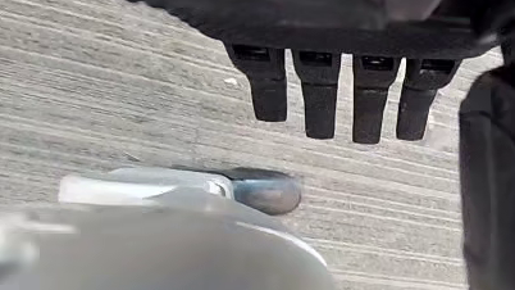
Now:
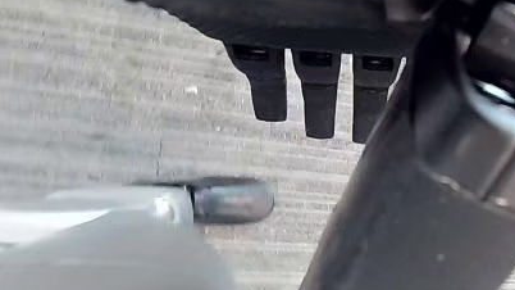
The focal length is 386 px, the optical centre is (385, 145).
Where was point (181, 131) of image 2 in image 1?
[218, 121]
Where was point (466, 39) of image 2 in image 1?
on the gripper
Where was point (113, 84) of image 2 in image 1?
[157, 69]
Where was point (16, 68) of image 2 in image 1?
[64, 46]
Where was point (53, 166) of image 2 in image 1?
[94, 144]
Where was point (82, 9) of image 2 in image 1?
out of view
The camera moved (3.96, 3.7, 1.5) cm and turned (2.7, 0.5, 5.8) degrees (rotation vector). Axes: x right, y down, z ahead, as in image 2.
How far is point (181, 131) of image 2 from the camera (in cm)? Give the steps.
In image 1: (218, 121)
Lens distortion: small
With the camera's turn undone = (218, 121) rotated by (-2.7, -0.5, -5.8) degrees = (213, 156)
Shift in x = 213 - 181 = 32 px
Pixels from centre = 213 - 385 = -172 px
Depth = (focal length * move right - pixels from centre * move ahead) / shift = (386 * 3.96 - (-172) * 1.5) / 32 = (1528.56 - (-258)) / 32 = 1786.56 / 32 = 55.8 cm
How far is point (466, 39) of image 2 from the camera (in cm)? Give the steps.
In image 1: it moves with the camera, so can't triangulate
Depth ≈ 5.5 cm
